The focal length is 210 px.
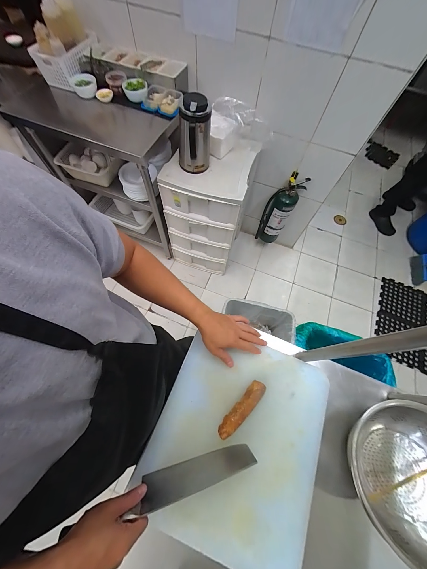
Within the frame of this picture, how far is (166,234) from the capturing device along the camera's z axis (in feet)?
4.54

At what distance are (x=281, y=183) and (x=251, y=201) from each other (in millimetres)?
255

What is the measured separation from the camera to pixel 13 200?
6.40 inches

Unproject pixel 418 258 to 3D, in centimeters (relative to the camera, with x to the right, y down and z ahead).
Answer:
(172.7, -22.3, 174.8)

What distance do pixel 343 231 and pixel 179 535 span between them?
2178 mm

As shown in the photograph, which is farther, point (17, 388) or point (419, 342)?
point (419, 342)

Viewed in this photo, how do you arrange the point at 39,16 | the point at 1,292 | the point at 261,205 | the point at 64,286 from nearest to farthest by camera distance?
the point at 1,292, the point at 64,286, the point at 39,16, the point at 261,205

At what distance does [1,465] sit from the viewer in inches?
6.64

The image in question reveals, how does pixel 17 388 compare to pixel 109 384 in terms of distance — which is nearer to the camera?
pixel 17 388

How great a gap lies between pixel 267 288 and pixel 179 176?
3.331ft

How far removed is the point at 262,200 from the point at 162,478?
57.82 inches

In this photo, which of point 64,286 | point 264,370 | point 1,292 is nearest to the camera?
point 1,292

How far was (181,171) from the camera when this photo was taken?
100.2 cm

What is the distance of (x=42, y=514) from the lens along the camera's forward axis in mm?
210

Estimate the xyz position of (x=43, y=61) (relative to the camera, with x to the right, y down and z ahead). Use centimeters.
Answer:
(-73.1, -96.2, 89.5)

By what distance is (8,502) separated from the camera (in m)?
0.19

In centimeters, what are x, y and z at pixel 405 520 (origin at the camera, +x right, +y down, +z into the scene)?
(36.1, 44.5, 39.1)

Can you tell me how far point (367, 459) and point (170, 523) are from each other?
1.375 feet

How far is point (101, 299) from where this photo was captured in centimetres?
25.5

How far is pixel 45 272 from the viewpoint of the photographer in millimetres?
183

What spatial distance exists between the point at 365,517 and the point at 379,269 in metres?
1.76

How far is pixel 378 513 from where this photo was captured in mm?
389
